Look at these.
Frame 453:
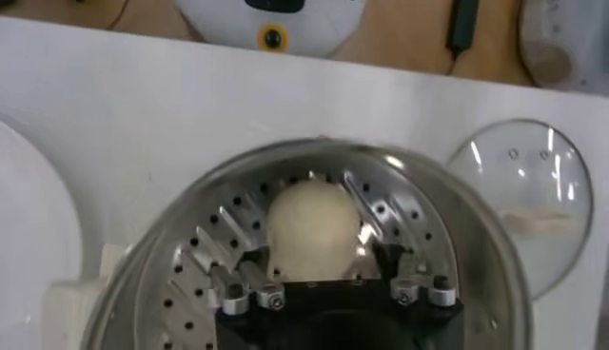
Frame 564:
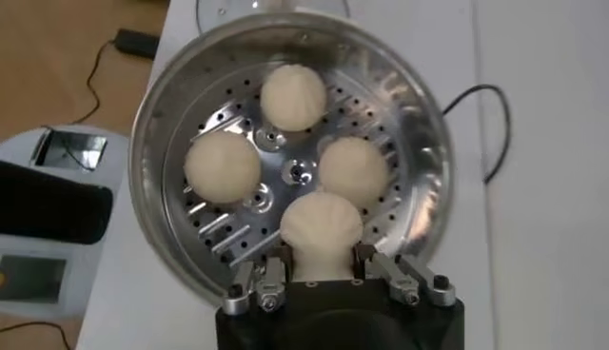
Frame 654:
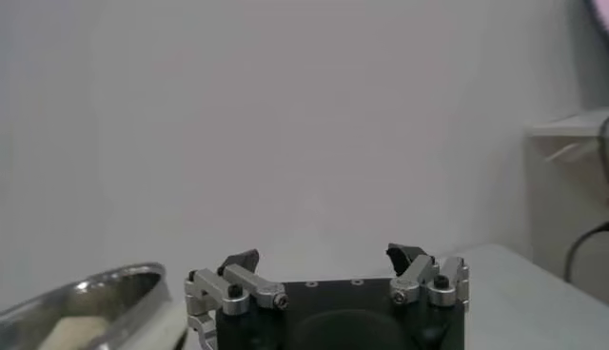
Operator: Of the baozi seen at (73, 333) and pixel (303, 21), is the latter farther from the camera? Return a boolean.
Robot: True
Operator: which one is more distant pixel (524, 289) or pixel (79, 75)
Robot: pixel (79, 75)
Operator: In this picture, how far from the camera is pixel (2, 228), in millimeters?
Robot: 638
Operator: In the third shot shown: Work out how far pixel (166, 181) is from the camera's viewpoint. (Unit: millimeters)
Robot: 649
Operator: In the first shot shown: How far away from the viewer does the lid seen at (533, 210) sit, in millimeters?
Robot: 465
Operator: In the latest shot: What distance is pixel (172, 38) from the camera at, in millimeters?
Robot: 608
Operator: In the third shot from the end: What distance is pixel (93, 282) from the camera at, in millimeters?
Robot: 203
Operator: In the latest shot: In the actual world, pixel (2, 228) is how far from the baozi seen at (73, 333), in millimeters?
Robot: 450
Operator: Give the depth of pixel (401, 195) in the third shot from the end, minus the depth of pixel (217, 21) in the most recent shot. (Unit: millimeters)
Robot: -331
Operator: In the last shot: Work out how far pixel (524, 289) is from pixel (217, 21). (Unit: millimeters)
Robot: 736
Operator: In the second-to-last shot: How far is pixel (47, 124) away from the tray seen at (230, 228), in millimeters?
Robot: 1305
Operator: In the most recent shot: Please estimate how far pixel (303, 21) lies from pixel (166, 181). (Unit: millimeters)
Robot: 429
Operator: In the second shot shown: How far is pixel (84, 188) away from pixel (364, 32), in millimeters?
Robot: 906
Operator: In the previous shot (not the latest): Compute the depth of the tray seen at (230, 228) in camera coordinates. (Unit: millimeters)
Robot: 337
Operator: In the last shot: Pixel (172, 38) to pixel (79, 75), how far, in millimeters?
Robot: 197
